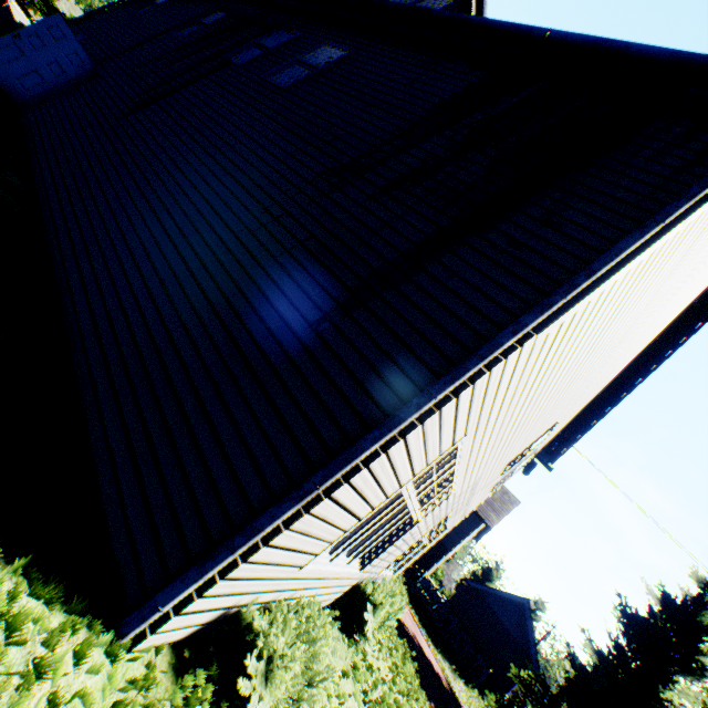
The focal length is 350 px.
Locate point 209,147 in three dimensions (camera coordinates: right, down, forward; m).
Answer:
(-2.29, -3.28, 5.62)

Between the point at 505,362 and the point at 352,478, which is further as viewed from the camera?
the point at 505,362

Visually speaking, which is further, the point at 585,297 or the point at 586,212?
the point at 586,212

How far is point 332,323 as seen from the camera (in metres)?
3.23

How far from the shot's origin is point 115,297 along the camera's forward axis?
13.4 ft

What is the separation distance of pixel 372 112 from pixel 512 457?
716cm

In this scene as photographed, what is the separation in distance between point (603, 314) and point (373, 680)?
6.17 metres

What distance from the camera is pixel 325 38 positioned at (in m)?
7.18

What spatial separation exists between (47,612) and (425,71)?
7.37 metres

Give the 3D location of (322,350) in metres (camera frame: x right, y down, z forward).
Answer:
(-0.28, -0.03, 3.09)

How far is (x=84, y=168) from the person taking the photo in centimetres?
617

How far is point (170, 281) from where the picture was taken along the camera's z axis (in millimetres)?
4023

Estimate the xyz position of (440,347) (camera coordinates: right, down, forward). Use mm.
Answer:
(703, -49, 2867)

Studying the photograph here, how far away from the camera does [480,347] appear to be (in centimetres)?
267

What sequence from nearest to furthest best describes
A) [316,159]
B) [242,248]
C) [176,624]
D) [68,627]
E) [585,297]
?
[68,627] < [176,624] < [585,297] < [242,248] < [316,159]

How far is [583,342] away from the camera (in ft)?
13.2

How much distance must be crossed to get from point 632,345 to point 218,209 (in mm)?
7889

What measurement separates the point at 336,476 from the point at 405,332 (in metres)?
1.31

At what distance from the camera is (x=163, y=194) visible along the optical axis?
513cm

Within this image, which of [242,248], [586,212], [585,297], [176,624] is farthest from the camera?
[242,248]

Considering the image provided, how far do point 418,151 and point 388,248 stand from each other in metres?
1.72

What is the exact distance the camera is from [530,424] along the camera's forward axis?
595 centimetres

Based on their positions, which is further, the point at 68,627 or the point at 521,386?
the point at 521,386
